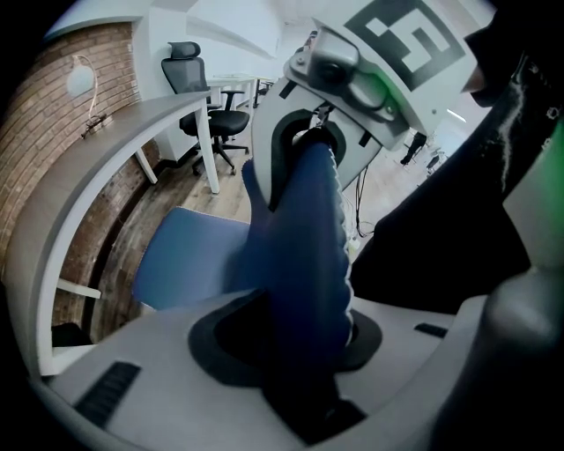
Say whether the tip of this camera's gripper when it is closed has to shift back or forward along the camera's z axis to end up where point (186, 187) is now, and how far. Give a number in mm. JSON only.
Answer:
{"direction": "forward", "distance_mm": 885}

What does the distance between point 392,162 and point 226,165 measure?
3.27 m

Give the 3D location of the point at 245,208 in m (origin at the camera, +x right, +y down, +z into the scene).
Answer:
(-0.282, -0.131, 1.005)

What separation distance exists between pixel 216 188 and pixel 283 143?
1.05 meters

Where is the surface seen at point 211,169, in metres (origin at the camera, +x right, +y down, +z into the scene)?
(-0.494, -0.389, 0.824)

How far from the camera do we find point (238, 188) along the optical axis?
3.573 feet

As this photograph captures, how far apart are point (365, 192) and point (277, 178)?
5.684 ft

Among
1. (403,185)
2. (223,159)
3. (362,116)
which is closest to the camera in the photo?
(362,116)

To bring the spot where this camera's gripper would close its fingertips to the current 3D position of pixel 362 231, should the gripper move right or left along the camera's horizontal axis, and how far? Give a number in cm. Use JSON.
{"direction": "right", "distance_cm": 75.9}

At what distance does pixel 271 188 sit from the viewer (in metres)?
0.12

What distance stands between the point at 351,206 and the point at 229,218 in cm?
116.2

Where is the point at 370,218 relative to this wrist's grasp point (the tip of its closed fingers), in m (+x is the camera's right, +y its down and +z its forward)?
(0.935, -0.129, 1.147)

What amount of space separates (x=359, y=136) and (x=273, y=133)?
0.222 feet

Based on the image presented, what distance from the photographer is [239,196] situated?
1.05m

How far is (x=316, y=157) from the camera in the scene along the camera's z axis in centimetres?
10.8

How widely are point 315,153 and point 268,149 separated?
43mm

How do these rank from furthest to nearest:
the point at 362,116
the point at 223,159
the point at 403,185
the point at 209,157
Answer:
the point at 403,185 → the point at 223,159 → the point at 209,157 → the point at 362,116

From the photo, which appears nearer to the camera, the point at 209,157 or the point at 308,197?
the point at 308,197

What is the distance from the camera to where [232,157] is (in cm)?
129.6

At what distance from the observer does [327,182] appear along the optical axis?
0.10 meters

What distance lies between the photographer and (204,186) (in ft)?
3.40

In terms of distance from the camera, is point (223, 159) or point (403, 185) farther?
point (403, 185)

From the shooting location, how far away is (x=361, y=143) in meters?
0.09

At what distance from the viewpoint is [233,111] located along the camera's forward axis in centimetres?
100.2

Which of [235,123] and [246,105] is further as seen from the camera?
[246,105]

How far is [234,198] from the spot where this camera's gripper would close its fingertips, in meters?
1.04

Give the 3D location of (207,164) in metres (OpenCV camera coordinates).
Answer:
(-0.500, -0.411, 0.781)
